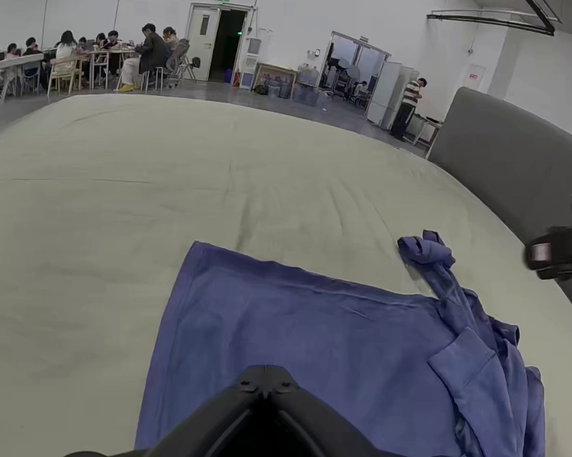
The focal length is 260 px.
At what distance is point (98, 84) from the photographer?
12.627ft

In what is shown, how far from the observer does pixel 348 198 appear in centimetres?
53.9

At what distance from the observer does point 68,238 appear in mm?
250

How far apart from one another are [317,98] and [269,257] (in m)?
6.54

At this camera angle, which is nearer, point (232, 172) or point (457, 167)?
point (232, 172)

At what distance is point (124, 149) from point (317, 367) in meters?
0.55

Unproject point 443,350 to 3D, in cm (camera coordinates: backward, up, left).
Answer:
(-26.2, -14.2, -19.5)

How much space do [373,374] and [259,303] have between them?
0.443ft

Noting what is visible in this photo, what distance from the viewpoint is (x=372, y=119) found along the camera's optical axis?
21.739ft

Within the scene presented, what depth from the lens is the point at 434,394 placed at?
0.21 metres

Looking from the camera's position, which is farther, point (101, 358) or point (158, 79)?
point (158, 79)

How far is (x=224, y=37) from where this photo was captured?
5.63m

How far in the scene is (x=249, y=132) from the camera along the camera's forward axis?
76.1cm

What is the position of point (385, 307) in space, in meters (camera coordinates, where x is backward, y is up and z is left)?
(-0.300, -0.095, -0.124)

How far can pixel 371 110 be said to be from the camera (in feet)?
21.95

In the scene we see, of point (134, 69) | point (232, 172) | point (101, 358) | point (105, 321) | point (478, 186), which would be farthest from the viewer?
point (134, 69)

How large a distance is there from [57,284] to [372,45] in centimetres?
802.1

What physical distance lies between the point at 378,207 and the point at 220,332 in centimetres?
44.0

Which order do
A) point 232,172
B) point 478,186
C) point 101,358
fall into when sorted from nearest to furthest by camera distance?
point 101,358 → point 232,172 → point 478,186

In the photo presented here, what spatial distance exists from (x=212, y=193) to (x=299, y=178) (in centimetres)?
20.8

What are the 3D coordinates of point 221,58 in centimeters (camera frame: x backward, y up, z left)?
(-599.5, 459.0, 162.7)

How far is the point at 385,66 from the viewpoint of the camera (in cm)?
602.7
